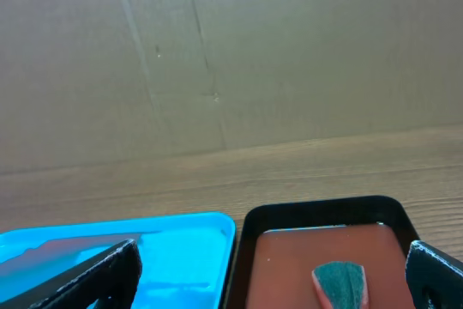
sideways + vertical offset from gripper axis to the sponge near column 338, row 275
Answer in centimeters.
Right by 6.3 centimeters; down by 14.6 centimeters
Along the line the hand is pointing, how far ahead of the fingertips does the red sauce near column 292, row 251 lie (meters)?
Roughly 0.182 meters
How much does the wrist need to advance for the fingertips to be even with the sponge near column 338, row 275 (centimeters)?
Roughly 12.2 centimeters
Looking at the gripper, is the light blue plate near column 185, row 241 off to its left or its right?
Left
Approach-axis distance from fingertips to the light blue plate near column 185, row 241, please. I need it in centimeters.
Roughly 22.5 centimeters
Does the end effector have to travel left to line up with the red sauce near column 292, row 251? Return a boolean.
False
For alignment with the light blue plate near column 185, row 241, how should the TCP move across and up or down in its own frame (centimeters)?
Left by 12.0 centimeters; down by 19.8 centimeters
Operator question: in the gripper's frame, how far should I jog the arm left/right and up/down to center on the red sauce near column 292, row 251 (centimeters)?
Right by 2.4 centimeters; down by 17.4 centimeters
